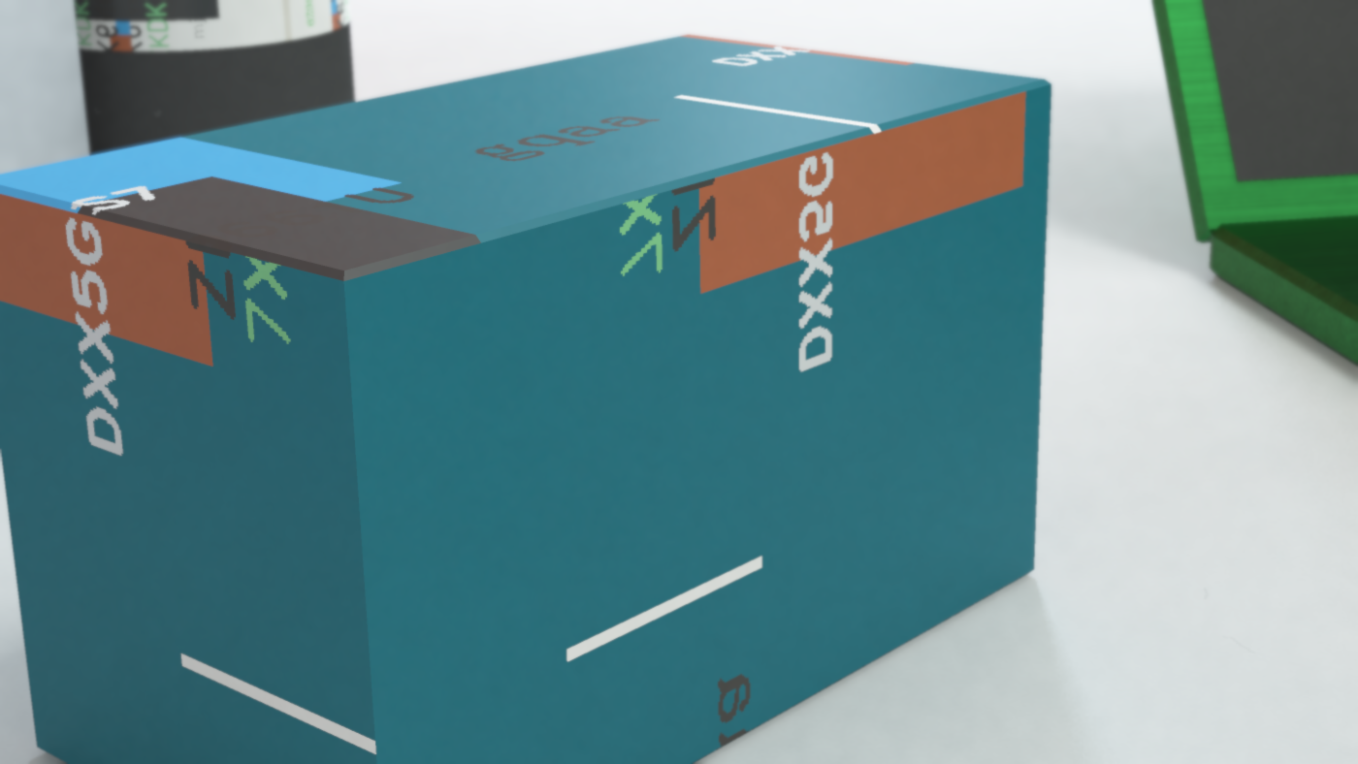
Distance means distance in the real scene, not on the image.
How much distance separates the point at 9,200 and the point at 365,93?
47.8 centimetres

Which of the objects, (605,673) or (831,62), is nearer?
(605,673)

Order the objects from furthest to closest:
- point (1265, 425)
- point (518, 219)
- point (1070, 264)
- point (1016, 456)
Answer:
point (1070, 264) > point (1265, 425) > point (1016, 456) > point (518, 219)

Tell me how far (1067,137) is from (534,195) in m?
0.42

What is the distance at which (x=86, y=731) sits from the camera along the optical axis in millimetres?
279

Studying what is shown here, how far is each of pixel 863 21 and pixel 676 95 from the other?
56.2 centimetres

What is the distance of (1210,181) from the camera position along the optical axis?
19.68 inches

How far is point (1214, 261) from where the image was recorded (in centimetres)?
49.5

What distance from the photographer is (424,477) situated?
23.5cm

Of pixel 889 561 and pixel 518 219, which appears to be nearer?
pixel 518 219

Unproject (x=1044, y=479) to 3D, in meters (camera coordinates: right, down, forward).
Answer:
(0.063, 0.017, 0.379)

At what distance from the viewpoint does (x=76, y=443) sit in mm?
263

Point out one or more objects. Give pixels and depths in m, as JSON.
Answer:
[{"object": "box", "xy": [521, 407], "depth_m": 0.244}]

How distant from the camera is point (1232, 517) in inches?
14.21

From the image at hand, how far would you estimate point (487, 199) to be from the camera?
25.0 centimetres

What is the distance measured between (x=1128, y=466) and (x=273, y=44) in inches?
11.75

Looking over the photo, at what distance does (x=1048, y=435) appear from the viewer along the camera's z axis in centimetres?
40.0

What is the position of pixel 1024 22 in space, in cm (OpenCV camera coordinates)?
(13.4, -14.0, 84.7)
